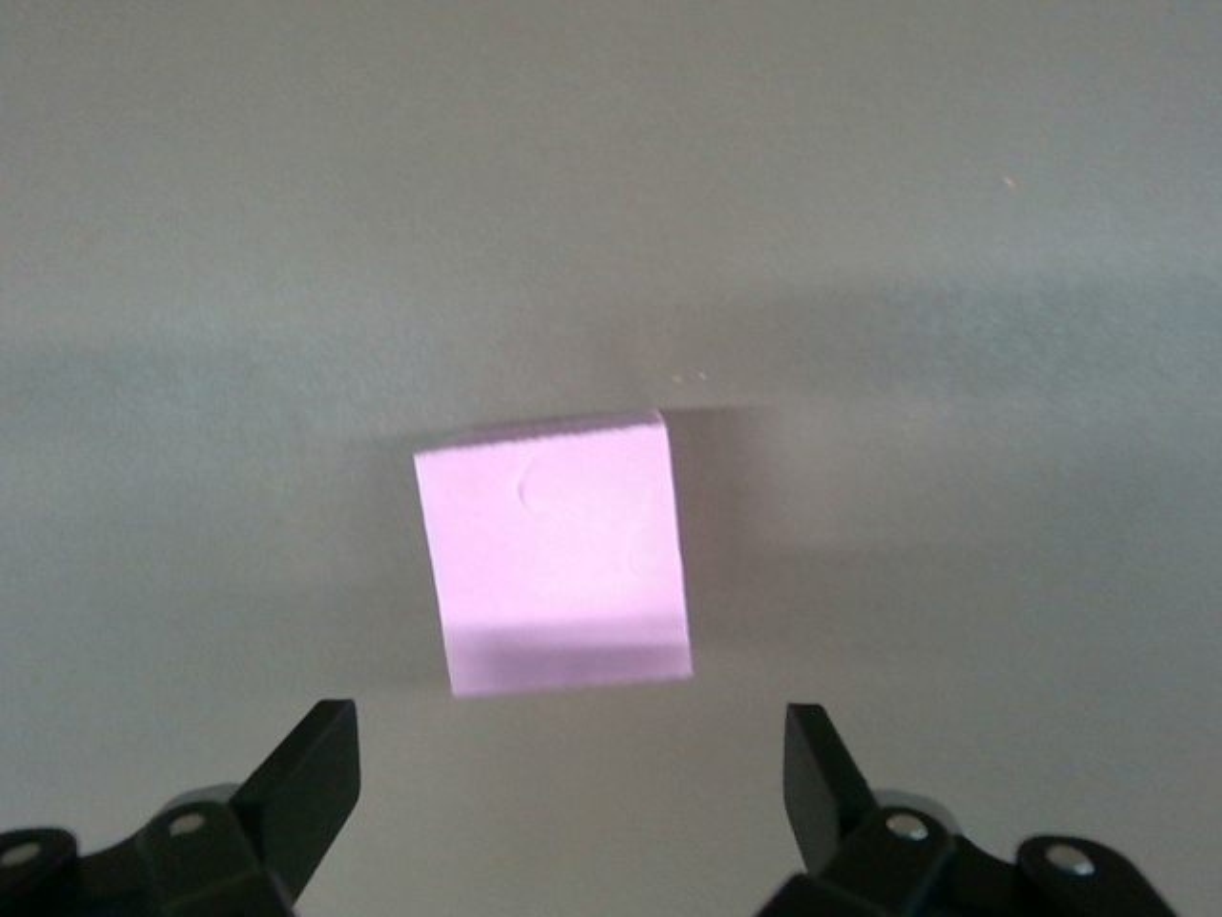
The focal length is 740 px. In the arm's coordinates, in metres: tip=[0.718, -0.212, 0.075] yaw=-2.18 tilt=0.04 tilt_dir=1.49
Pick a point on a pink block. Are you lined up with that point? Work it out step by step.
Pink block: pixel (548, 516)
Going straight down, the gripper lands at: (594, 631)
Gap right in the image ≈ -0.006 m
Gap up in the image ≈ 0.048 m
Image right, in the arm's axes = (cos(yaw), sin(yaw)) = (cos(-2.18), sin(-2.18)) = (-0.572, -0.820)
Image up, in the arm's axes = (-sin(yaw), cos(yaw)) = (0.820, -0.572)
Move = gap right × image right + gap up × image up = -0.006 × (-0.572, -0.820) + 0.048 × (0.820, -0.572) = (0.043, -0.023) m
New position = tip + move = (0.718, -0.212) + (0.043, -0.023) = (0.761, -0.235) m
Distance to move = √(0.043² + (-0.023)²) = 0.049 m
Lined up (within 0.02 m)? 0.049 ≥ 0.02, so no
